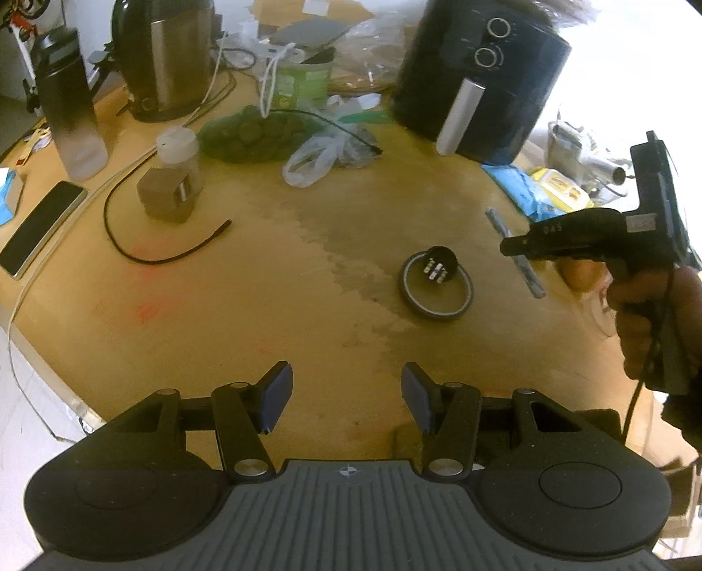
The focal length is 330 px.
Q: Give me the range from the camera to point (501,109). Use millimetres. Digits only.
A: 433
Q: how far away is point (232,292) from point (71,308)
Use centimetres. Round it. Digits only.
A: 19
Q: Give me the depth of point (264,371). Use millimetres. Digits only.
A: 274
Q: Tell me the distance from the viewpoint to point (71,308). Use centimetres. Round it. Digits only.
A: 25
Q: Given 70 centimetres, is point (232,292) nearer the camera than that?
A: Yes.
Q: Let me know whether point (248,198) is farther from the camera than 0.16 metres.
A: Yes.
